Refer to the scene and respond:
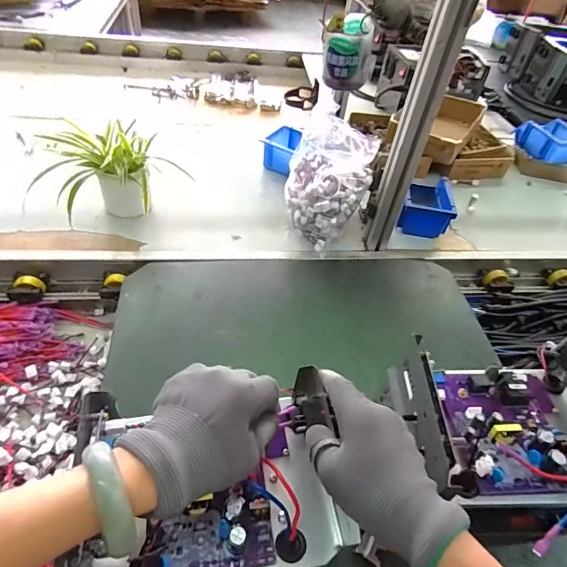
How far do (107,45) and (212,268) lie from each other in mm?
1192

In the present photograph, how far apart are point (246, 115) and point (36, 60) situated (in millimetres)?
762

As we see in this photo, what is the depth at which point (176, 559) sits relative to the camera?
32.0cm

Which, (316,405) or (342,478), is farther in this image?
(316,405)

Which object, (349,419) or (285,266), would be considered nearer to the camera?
(349,419)

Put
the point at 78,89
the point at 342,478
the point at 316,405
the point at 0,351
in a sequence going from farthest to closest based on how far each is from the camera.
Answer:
the point at 78,89, the point at 0,351, the point at 316,405, the point at 342,478

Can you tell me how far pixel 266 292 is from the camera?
0.71m

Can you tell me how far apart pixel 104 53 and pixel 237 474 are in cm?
162.0

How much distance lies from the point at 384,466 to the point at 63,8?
1974 millimetres

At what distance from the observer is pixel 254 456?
12.21 inches

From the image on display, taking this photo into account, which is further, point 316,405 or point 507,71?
point 507,71

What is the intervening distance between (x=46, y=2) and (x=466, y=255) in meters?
1.83

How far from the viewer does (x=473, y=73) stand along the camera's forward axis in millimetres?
1211

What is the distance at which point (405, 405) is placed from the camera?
0.43m

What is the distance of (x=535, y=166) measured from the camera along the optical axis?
3.524 ft

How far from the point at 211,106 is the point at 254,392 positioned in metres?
1.25

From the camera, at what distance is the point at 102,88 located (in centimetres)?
135.6

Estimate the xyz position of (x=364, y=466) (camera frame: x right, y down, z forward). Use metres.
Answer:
(0.058, 0.130, 0.294)

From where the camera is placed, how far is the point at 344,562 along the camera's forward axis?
441 mm

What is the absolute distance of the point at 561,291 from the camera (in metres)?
0.82

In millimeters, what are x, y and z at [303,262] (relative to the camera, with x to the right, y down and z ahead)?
(38, -39, 773)

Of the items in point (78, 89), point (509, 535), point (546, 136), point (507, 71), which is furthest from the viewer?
point (507, 71)

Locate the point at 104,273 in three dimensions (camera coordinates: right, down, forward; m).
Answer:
(-0.323, -0.019, 0.744)
